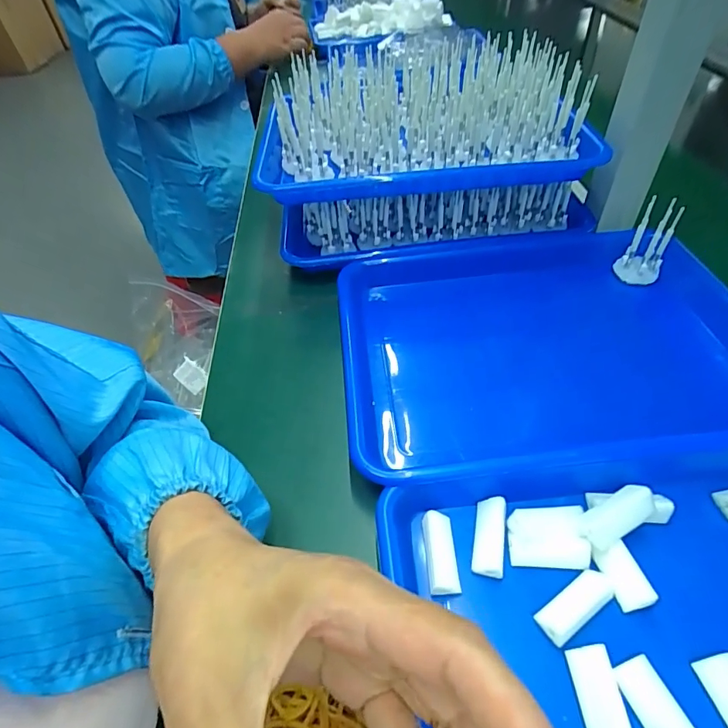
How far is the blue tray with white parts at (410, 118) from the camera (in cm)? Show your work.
Opposite edges: (251, 174), (609, 145)
Actual size ~ 36.2 cm
Size in pixels = sqrt((609 - 251)**2 + (174 - 145)**2) = 359 px
Focal length ~ 450 px
Depth = focal length * actual size / size in pixels = 450 * 36.2 / 359 = 45.4 cm
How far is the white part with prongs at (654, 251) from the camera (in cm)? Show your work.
Opposite edges: (676, 198), (626, 284)
Actual size ~ 9.3 cm
Size in pixels = sqrt((676 - 626)**2 + (284 - 198)**2) = 99 px
Depth = focal length * actual size / size in pixels = 450 * 9.3 / 99 = 42.3 cm
